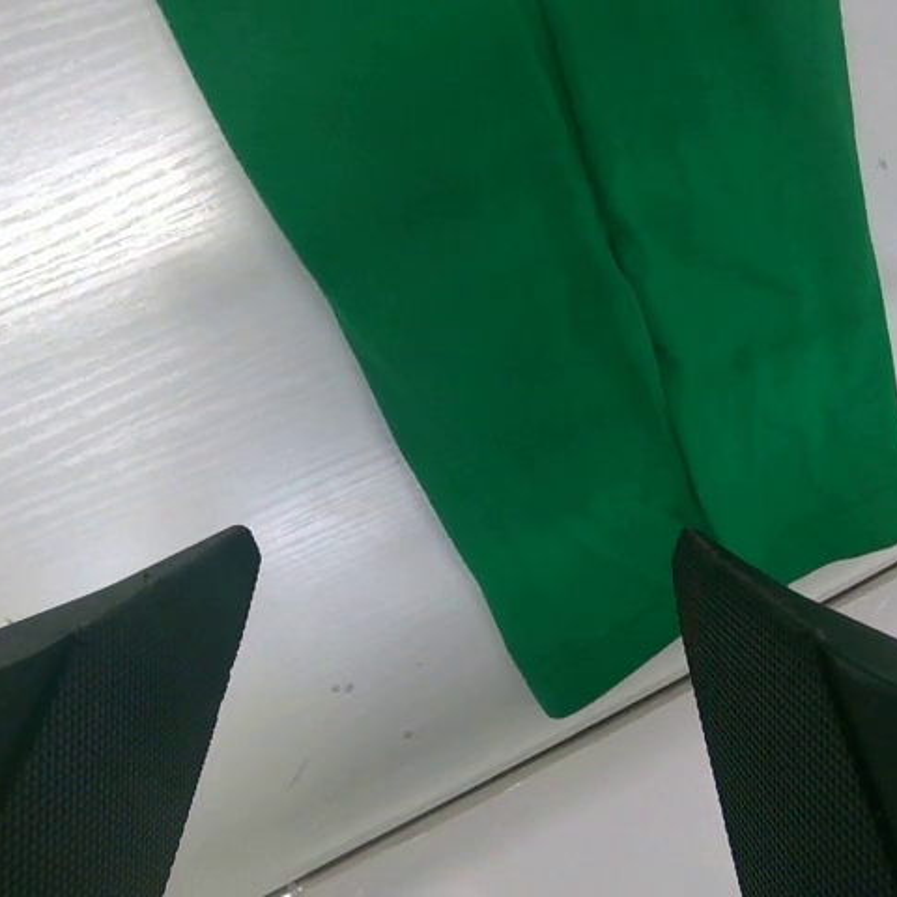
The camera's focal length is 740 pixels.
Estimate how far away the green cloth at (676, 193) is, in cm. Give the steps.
Physical size ≈ 21.0 cm
Opposite edges: (359, 360), (849, 103)
Apparent size = √((849 − 359)² + (360 − 103)²) = 553 px
Distance = focal length × physical size / apparent size = 740 × 21.0 / 553 = 28.1 cm
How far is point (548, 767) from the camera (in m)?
0.340
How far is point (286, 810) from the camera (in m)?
0.313
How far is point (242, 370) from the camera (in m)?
0.249
